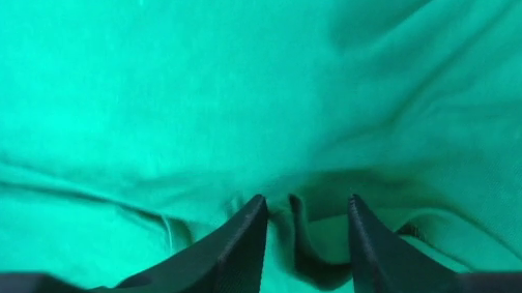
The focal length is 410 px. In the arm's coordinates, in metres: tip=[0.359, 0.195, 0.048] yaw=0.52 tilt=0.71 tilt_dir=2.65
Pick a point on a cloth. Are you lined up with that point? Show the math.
Cloth: pixel (454, 79)
Going straight down, the gripper lands at: (324, 188)
Offset right in the image: about 0.046 m
Offset up in the image: about 0.045 m
Image right, in the arm's axes = (cos(yaw), sin(yaw)) = (cos(0.52), sin(0.52)) = (0.868, 0.497)
Image up, in the arm's axes = (-sin(yaw), cos(yaw)) = (-0.497, 0.868)
Move = offset right * image right + offset up * image up = 0.046 * (0.868, 0.497) + 0.045 * (-0.497, 0.868) = (0.018, 0.062) m
Goal = tip + move = (0.359, 0.195) + (0.018, 0.062) = (0.377, 0.257) m
Length of the move = sqrt(0.018^2 + 0.062^2) = 0.065 m
Lined up (within 0.02 m)? 0.065 >= 0.02, so no
